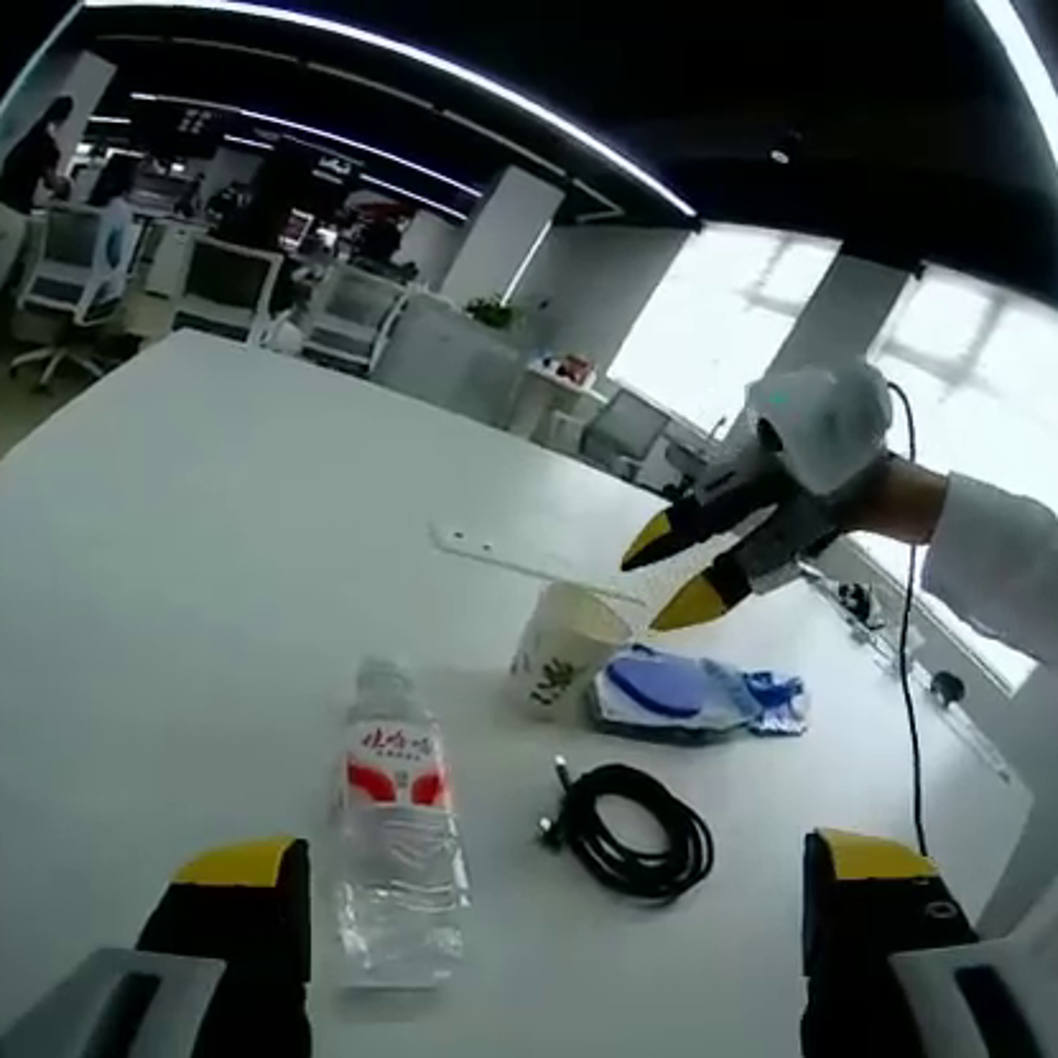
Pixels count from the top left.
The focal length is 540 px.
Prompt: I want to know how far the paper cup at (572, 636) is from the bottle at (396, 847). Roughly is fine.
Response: approx 19 centimeters

